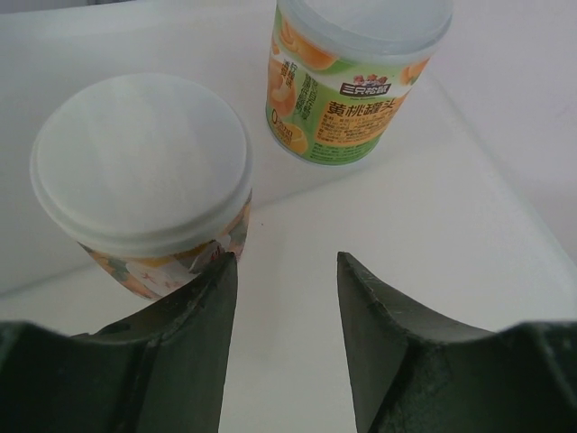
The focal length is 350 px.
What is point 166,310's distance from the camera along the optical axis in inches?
3.39

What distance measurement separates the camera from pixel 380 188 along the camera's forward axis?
204 mm

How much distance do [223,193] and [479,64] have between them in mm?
318

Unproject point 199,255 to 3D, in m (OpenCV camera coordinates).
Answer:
(-0.030, 0.012, 0.113)

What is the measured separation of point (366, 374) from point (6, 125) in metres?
0.211

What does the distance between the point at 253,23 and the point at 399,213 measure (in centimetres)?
16.3

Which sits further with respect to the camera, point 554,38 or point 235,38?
point 554,38

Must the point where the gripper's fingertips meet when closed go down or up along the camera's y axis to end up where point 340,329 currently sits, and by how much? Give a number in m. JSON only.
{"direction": "down", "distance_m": 0.035}

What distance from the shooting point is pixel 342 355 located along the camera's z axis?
163mm

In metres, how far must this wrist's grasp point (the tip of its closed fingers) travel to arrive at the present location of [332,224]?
0.051

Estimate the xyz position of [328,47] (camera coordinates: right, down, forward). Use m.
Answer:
(0.014, -0.065, 0.135)

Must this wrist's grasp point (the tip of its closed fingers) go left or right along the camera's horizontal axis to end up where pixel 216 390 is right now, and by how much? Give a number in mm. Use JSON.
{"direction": "left", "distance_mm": 20}

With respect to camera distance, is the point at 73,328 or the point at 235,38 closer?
the point at 73,328

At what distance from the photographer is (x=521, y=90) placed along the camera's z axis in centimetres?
32.3

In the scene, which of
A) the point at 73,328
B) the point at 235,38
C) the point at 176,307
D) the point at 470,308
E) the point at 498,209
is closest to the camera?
the point at 176,307

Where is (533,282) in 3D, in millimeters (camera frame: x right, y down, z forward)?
(135, 36, 193)

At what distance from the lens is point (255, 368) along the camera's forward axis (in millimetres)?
155

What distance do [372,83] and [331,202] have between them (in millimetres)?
70

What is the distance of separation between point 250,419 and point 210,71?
0.634 feet

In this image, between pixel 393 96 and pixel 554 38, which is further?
pixel 554 38

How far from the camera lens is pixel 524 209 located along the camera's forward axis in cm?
21.3

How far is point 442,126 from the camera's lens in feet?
0.755

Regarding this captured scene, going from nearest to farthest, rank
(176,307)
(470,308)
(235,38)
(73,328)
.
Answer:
1. (176,307)
2. (73,328)
3. (470,308)
4. (235,38)

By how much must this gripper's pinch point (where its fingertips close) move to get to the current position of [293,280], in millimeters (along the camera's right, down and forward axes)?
(3, 13, 26)

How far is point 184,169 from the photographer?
0.338ft

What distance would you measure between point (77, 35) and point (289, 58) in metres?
0.145

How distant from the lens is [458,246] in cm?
19.6
